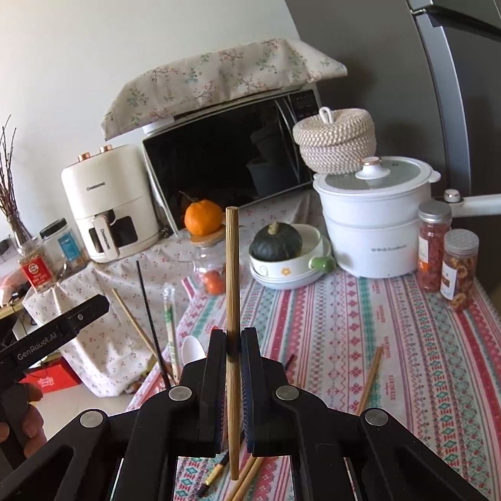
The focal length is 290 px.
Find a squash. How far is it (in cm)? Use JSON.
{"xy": [278, 241], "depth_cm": 54.6}
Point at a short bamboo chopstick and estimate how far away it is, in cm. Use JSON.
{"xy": [233, 272], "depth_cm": 13.2}
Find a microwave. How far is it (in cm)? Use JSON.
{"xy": [236, 152], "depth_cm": 66.5}
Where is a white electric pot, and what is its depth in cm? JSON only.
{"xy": [370, 205], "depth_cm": 41.4}
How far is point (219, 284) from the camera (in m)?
0.622
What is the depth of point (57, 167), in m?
0.837
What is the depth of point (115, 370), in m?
0.738
